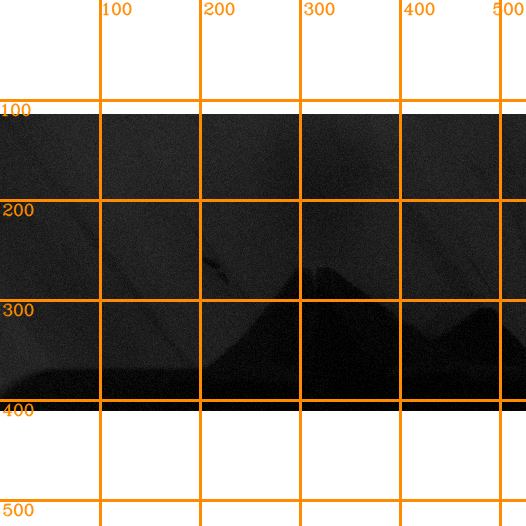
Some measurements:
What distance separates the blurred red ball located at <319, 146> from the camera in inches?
4.6in
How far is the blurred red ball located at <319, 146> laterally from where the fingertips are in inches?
right 0.1in
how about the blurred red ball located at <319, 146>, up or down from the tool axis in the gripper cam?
up
